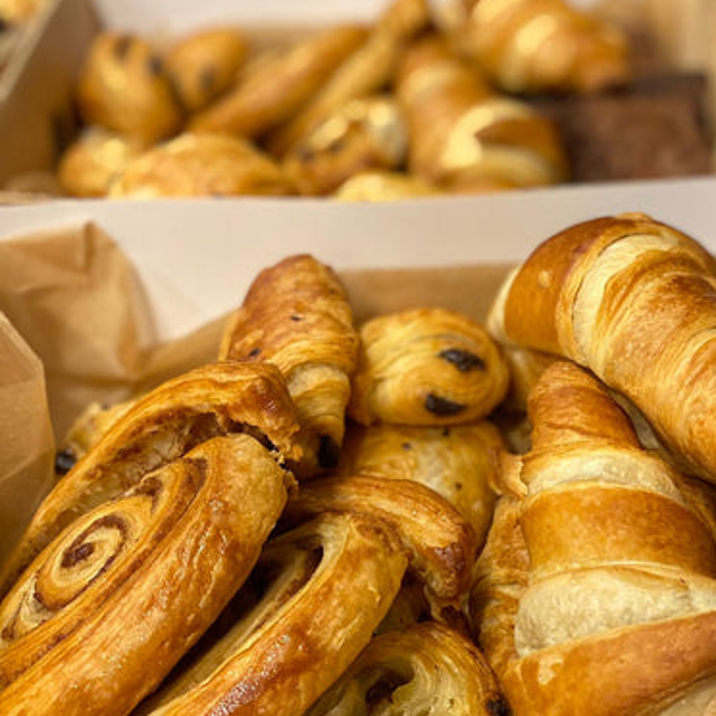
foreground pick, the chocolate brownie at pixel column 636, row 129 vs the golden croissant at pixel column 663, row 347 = the golden croissant
